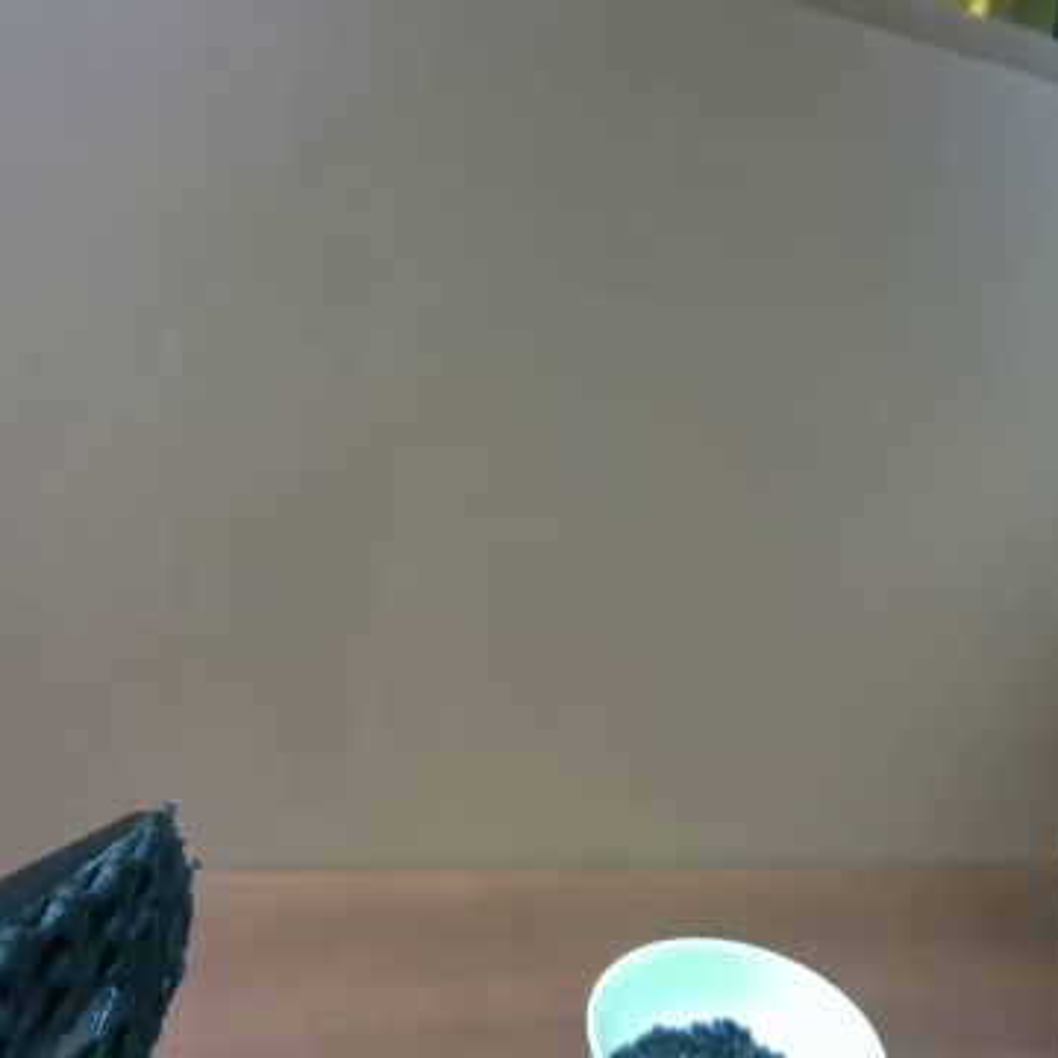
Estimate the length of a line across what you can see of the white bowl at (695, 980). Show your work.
Actual span ≈ 15.6 cm
Edge pixels: (592, 997), (844, 997)
Apparent span = 844 − 592 = 252 px
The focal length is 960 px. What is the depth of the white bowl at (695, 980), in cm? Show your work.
Depth = focal length × actual span / apparent span = 960 × 15.6 / 252 = 59.4 cm
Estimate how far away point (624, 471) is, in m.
0.772
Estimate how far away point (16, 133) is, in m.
0.615
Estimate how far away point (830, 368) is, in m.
0.798
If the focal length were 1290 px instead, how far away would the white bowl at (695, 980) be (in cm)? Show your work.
Depth = focal length × actual span / apparent span = 1290 × 15.6 / 252 = 79.9 cm
